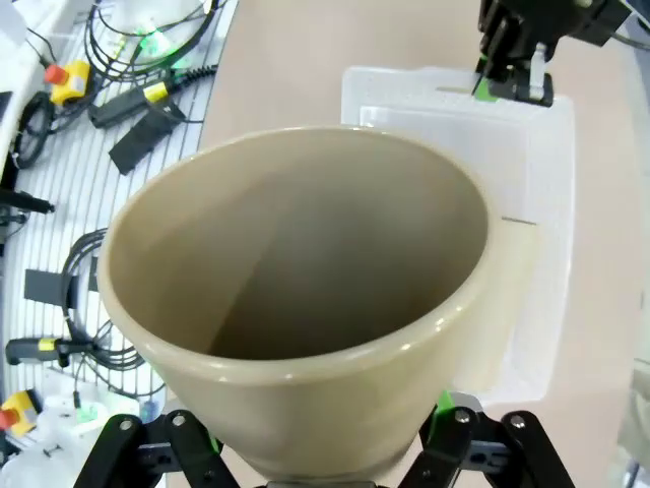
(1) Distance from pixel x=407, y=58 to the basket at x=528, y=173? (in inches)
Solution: about 8.0 in
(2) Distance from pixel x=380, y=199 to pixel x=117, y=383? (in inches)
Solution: about 23.9 in
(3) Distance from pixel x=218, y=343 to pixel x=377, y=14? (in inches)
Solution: about 18.3 in
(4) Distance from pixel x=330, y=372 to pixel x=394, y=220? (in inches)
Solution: about 2.9 in
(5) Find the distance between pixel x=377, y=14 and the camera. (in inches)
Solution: about 16.3 in
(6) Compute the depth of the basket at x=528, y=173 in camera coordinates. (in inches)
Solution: about 15.1 in
